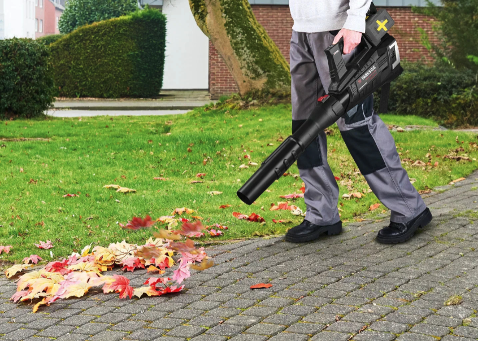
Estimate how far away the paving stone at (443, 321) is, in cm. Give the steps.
Edges: (426, 318), (461, 323)
True size ≈ 15.4 cm
Size in pixels = √((461 − 426)² + (323 − 318)²) = 35 px
Focal length ≈ 580 px
Depth = focal length × true size ÷ size in pixels = 580 × 15.4 ÷ 35 = 255.2 cm
